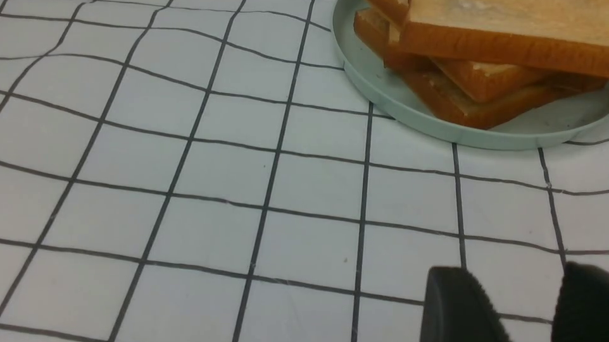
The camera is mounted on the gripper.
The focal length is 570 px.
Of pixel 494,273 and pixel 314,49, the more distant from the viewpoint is pixel 314,49.
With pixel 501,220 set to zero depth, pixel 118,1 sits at nine centimetres.
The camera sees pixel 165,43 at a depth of thirty-five centimetres.
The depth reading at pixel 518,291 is twenty-six centimetres.
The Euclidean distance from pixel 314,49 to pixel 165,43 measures nine centimetres.
